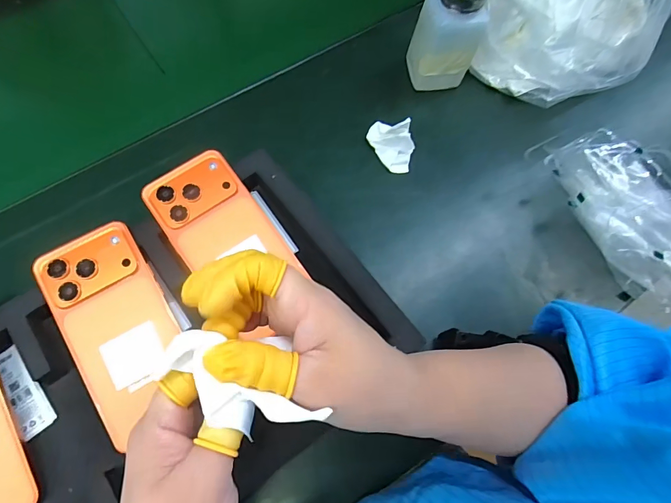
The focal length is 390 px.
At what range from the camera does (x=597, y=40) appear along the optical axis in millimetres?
377

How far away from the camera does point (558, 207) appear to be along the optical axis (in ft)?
1.251

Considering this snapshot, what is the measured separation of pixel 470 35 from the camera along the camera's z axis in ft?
1.215

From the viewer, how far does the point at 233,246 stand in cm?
31.3

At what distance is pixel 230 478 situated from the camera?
16.0 cm

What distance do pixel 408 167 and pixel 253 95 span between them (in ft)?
0.583

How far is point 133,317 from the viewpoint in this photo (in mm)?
287

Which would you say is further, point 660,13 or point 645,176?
point 645,176

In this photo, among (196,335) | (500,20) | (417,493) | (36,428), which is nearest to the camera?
(196,335)

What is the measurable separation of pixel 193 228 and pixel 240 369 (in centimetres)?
18.2

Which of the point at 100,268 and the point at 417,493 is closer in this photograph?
the point at 417,493

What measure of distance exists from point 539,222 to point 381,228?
0.516 ft

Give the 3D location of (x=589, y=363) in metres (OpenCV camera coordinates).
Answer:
(0.137, 0.061, 0.222)

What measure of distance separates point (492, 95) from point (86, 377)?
1.549 ft

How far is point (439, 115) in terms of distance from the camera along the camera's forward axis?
427 millimetres

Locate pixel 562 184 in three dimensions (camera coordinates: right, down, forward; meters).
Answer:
(0.211, -0.063, 0.381)

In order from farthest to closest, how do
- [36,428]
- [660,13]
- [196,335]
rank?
1. [660,13]
2. [36,428]
3. [196,335]

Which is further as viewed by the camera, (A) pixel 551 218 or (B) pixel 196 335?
(A) pixel 551 218

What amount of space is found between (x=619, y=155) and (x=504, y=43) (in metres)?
0.163

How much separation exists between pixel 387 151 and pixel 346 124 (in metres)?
0.055

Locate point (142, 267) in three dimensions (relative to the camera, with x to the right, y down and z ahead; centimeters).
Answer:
(-15.5, 1.3, 29.6)

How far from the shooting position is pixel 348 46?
42.6 cm

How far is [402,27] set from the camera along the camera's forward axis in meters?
0.438
